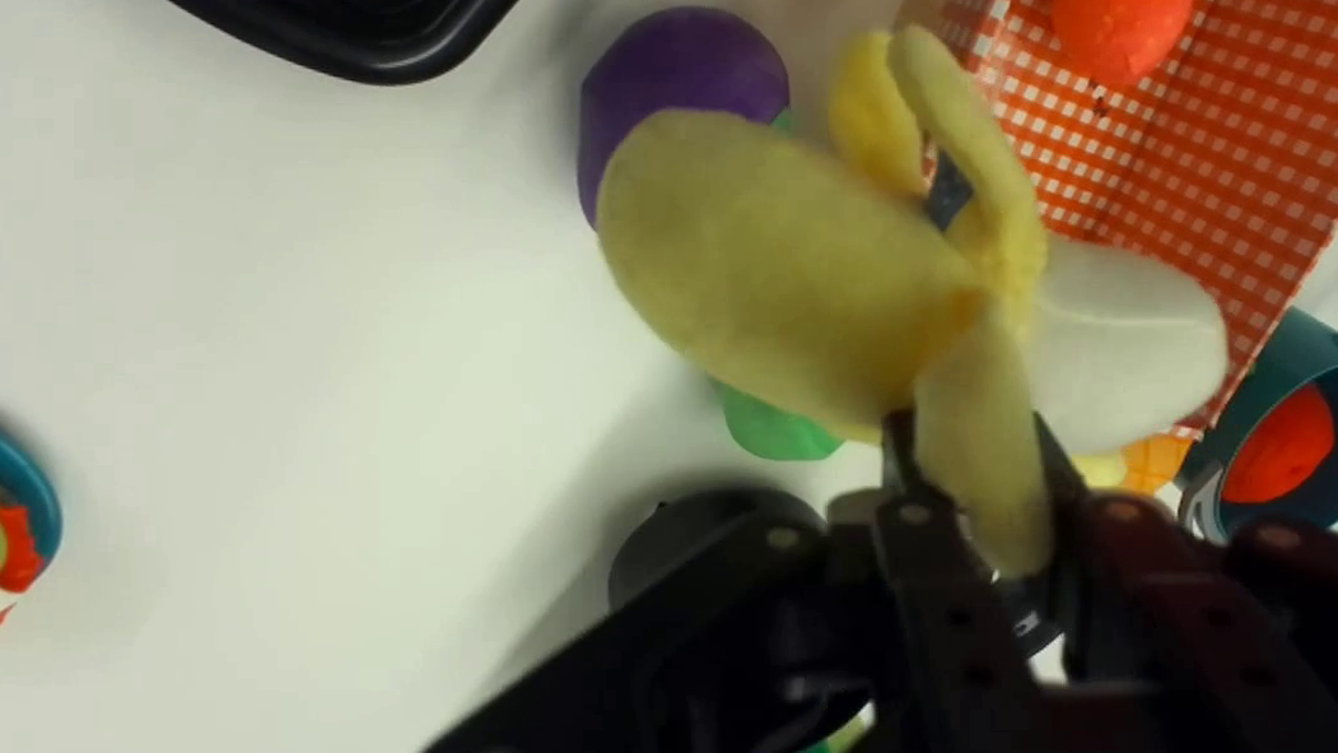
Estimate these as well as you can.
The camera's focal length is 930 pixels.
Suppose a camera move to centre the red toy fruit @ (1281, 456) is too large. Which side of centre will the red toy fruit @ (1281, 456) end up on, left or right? left
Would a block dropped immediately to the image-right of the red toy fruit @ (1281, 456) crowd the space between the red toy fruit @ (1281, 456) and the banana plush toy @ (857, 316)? no
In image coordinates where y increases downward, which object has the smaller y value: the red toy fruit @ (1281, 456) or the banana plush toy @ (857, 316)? the banana plush toy
